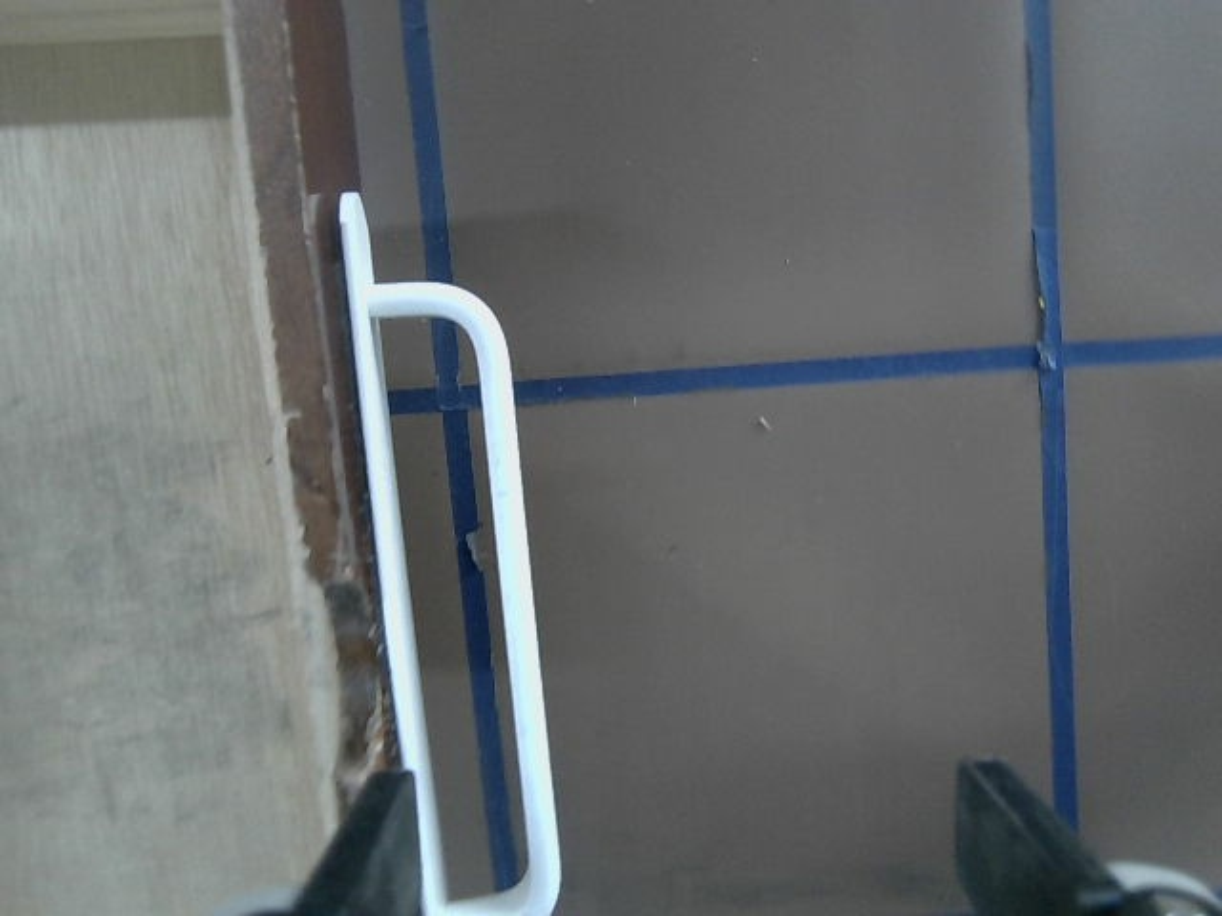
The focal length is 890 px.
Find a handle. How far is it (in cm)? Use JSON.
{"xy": [375, 304], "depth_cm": 19.6}
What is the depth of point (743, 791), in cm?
37.0
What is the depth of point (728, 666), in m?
0.36
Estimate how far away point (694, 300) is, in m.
0.35
